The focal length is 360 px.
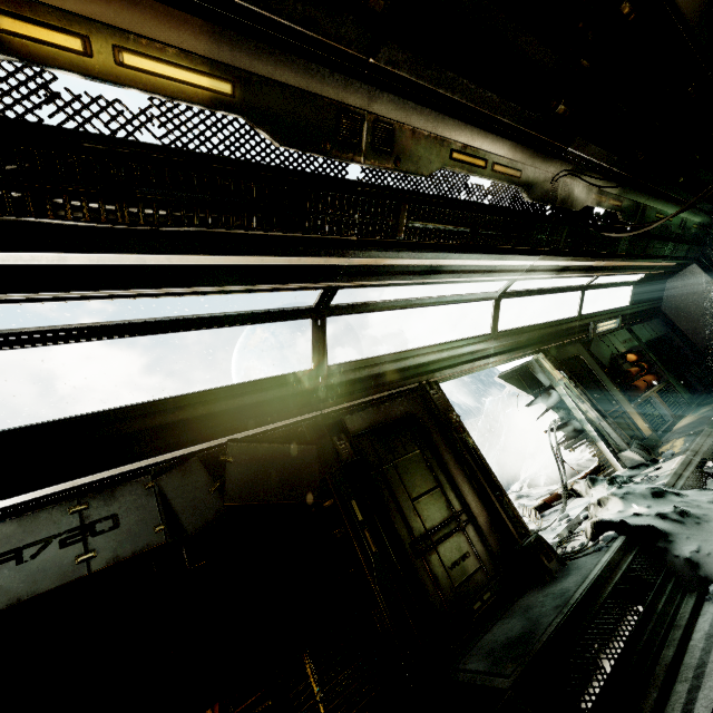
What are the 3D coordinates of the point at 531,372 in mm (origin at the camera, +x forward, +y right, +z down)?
(7938, 3907, 360)

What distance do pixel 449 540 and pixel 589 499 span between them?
11.9ft

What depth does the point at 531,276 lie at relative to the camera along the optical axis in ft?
19.9

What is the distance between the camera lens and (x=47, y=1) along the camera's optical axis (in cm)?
171

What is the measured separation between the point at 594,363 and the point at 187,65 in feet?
29.6

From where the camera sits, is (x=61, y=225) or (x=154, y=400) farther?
(x=154, y=400)

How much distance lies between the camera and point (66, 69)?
5.98ft

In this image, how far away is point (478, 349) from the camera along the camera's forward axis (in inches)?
239

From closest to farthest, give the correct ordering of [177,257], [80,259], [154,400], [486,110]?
[80,259], [177,257], [154,400], [486,110]

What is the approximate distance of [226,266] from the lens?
2.78 meters

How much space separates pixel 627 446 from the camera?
661 cm

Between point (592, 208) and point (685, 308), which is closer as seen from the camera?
point (592, 208)

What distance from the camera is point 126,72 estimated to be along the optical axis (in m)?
1.96

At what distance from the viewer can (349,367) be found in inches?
173

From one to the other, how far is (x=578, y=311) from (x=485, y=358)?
3.75m

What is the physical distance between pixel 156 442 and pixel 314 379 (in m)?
1.68

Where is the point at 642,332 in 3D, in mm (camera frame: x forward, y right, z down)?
(11039, 8848, -742)

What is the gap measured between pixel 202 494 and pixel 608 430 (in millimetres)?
7102

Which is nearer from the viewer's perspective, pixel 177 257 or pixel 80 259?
pixel 80 259

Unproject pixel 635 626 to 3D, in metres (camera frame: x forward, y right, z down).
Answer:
(3.13, 2.45, 2.37)

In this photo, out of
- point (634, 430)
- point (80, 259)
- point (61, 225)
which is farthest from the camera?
point (634, 430)

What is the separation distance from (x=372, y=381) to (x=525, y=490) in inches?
373

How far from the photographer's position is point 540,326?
731cm
